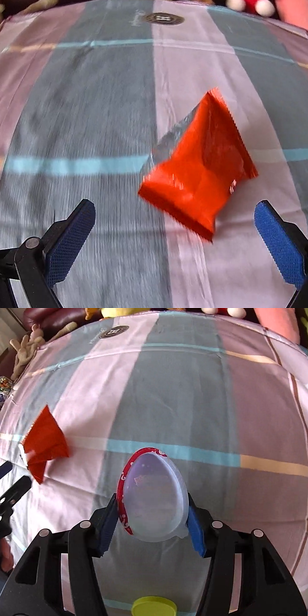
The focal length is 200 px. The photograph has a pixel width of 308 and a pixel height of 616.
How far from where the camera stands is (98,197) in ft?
0.504

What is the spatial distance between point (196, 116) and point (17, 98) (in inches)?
8.57

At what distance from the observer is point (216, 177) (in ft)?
0.383

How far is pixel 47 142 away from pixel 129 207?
0.343ft

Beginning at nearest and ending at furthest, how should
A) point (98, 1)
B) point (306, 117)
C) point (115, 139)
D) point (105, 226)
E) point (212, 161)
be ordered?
point (212, 161) < point (105, 226) < point (115, 139) < point (306, 117) < point (98, 1)

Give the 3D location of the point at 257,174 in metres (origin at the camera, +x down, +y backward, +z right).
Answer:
(0.019, -0.161, 0.093)

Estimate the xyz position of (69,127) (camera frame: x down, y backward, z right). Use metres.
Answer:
(-0.026, -0.188, -0.086)

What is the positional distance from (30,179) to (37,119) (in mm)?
70

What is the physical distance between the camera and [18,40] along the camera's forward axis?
0.883 ft

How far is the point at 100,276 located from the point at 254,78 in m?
0.296

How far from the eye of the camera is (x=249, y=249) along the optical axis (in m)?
0.132

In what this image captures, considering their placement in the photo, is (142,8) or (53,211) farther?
(142,8)

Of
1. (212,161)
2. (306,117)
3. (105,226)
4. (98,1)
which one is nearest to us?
(212,161)

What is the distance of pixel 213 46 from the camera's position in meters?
0.282

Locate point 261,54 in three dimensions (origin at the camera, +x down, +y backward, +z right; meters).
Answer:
(-0.180, -0.287, 0.190)

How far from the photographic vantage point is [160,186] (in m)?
0.123

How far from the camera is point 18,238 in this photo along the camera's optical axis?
0.129 metres

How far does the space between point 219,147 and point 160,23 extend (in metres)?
0.310

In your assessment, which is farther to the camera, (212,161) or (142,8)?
(142,8)

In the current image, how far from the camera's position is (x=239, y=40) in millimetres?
308

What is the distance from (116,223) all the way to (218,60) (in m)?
0.254

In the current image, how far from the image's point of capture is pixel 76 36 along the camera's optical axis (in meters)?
0.284

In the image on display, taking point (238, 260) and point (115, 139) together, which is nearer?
point (238, 260)
